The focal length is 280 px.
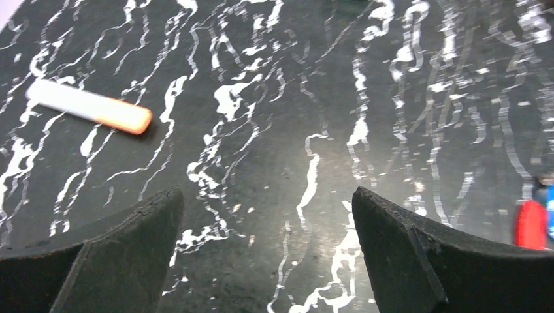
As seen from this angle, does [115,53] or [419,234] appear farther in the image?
[115,53]

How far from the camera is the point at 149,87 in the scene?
0.27 m

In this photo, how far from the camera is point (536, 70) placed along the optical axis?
28.7 cm

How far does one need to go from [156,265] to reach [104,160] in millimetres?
166

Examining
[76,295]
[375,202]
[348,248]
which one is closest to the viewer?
[76,295]

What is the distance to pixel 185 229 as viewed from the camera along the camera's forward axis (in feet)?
0.73

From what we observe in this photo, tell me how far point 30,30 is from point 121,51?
0.343 feet

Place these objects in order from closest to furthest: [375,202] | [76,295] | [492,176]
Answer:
1. [76,295]
2. [375,202]
3. [492,176]

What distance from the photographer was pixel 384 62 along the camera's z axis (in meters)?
0.29

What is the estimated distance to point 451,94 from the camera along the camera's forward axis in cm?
27.4

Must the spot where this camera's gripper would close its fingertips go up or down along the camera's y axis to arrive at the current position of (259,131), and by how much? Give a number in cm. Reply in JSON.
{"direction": "up", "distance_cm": 4.3}

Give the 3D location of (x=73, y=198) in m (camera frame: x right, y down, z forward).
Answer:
(-0.162, 0.032, 0.228)

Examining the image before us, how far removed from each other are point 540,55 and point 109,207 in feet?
1.46

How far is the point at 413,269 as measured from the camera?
0.283 feet

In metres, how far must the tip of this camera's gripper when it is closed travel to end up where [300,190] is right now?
0.09

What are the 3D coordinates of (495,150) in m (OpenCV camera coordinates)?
(0.202, -0.008, 0.252)

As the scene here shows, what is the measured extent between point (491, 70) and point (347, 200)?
21.4 centimetres

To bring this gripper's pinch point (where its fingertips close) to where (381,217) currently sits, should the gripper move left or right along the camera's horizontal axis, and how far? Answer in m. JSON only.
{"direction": "right", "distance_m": 0.046}

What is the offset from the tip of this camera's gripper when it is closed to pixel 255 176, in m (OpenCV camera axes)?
(-0.012, -0.003, 0.090)

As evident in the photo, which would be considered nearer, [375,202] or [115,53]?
[375,202]

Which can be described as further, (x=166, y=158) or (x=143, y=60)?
(x=143, y=60)

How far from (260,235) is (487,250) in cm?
17.0

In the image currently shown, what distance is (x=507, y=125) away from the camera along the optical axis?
0.860ft

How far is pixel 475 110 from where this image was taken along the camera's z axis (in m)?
0.27

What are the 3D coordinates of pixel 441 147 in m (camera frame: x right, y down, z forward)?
(0.153, -0.011, 0.253)

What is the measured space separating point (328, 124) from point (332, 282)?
0.438 ft

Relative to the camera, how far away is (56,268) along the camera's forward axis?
0.201 ft
